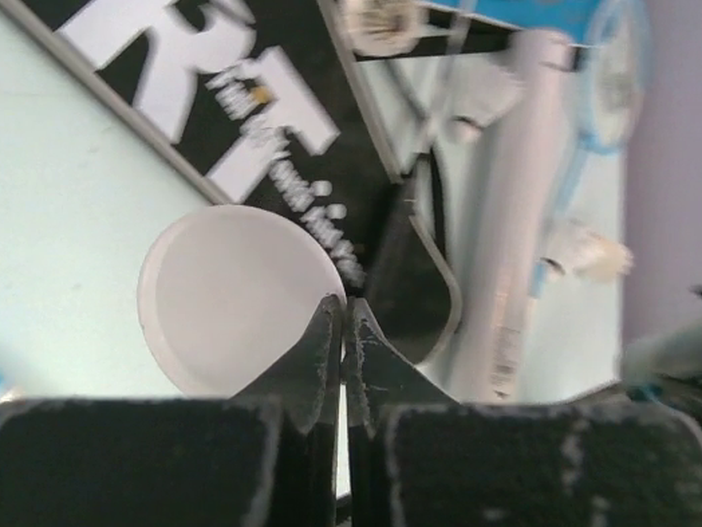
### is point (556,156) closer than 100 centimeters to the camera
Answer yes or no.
yes

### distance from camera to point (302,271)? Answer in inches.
6.0

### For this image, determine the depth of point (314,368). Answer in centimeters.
9.5

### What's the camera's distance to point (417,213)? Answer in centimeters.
49.4

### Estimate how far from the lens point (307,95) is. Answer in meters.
0.386

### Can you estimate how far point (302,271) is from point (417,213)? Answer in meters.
0.354

